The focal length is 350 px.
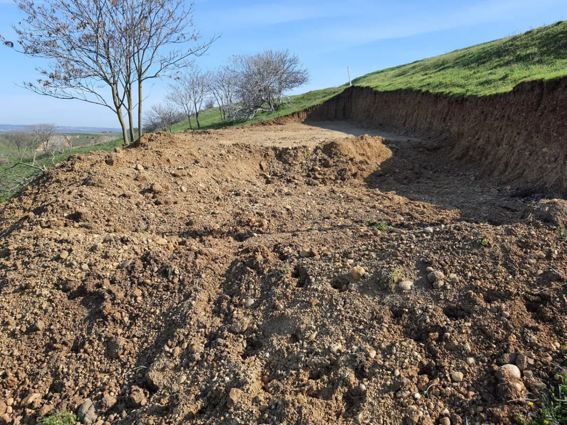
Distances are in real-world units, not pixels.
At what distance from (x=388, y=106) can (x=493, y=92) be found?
5.99 metres

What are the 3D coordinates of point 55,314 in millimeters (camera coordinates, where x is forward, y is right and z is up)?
(3797, -2457, -1100)

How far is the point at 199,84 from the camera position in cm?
3622

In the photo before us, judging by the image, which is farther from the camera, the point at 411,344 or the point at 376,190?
the point at 376,190

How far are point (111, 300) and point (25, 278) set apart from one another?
117 centimetres

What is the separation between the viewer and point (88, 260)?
432 centimetres

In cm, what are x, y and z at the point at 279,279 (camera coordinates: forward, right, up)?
(391, -5, -75)

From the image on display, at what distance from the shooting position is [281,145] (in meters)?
9.45

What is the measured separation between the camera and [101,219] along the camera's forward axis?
5.33 m

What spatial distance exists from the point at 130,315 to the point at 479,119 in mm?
8586

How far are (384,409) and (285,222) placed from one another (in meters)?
3.32

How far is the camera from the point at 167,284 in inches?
160

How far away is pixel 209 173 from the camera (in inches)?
291

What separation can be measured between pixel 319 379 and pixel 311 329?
1.56 ft

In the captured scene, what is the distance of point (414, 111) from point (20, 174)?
43.8 ft

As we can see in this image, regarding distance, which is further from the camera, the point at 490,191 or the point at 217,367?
the point at 490,191

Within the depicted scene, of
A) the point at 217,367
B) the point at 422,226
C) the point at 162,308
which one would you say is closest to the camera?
the point at 217,367

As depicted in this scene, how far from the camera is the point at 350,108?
1867 cm

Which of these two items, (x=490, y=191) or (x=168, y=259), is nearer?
(x=168, y=259)

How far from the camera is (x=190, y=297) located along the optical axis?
12.8ft

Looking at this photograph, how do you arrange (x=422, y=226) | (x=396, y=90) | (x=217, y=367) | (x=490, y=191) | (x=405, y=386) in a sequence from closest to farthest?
1. (x=405, y=386)
2. (x=217, y=367)
3. (x=422, y=226)
4. (x=490, y=191)
5. (x=396, y=90)

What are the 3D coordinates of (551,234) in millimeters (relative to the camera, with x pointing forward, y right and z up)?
(3676, 2792, -229)

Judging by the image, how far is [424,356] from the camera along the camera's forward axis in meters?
2.88
